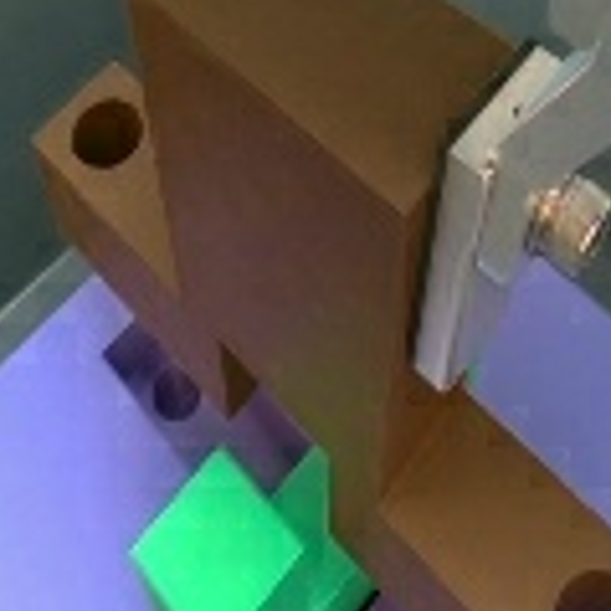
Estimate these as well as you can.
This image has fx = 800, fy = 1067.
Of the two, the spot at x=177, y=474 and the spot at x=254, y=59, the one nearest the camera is the spot at x=254, y=59.
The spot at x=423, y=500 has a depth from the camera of 16.9 cm.
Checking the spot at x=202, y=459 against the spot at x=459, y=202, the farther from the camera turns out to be the spot at x=202, y=459.
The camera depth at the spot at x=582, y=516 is 16.8 cm.
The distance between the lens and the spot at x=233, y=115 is 13.0 cm.
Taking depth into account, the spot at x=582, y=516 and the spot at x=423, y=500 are 3.3 cm apart.
